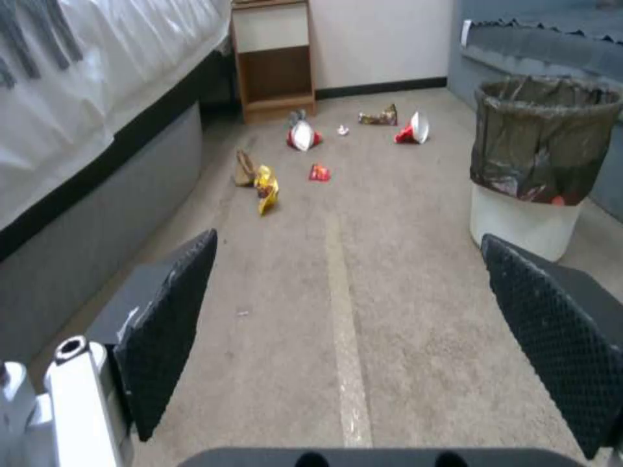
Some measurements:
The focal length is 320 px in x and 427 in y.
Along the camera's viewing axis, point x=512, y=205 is 24.3 inches out.
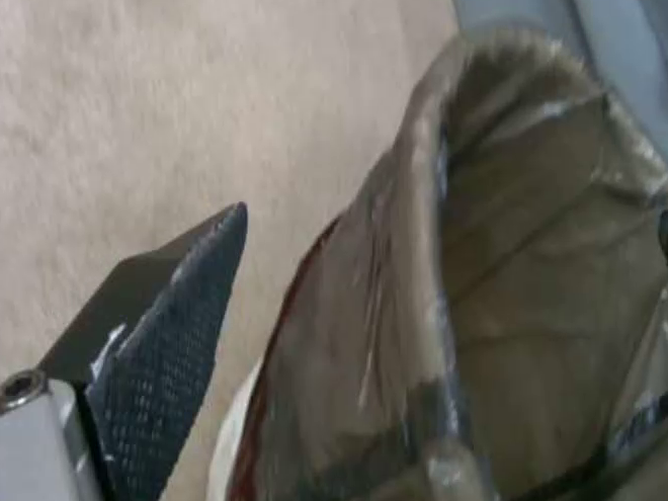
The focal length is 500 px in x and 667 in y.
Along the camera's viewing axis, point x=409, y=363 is 4.8 inches out.
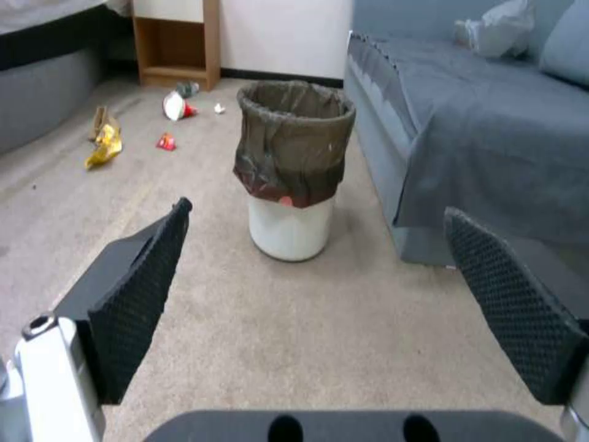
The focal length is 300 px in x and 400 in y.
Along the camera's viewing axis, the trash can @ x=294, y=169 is 22.4 inches out.
